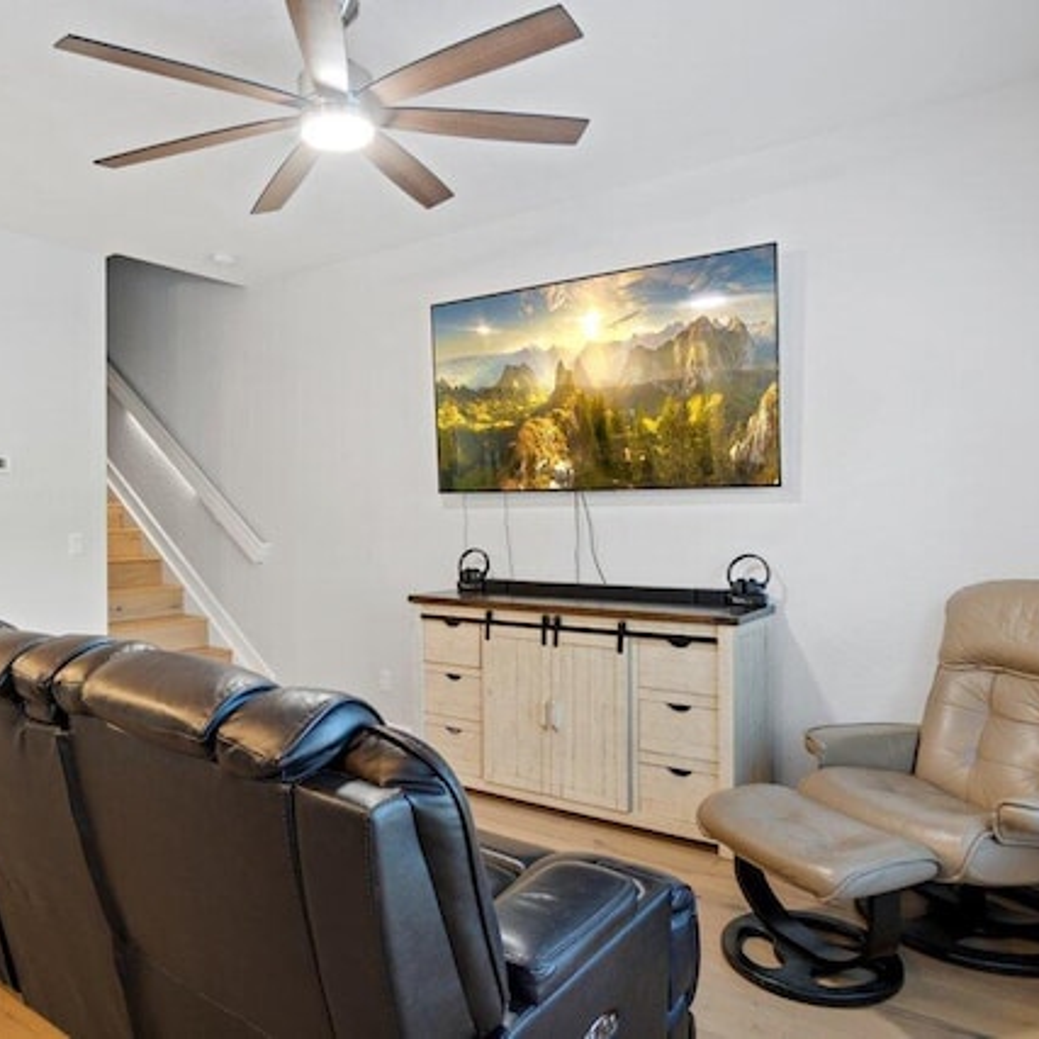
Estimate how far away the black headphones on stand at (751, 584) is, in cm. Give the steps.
Edges: (749, 552), (749, 610)
True size ≈ 23.9 cm
Size in pixels = 610 − 552 = 58 px
Focal length ≈ 830 px
Distance from the camera = focal length × true size / size in pixels = 830 × 23.9 / 58 = 342.0 cm
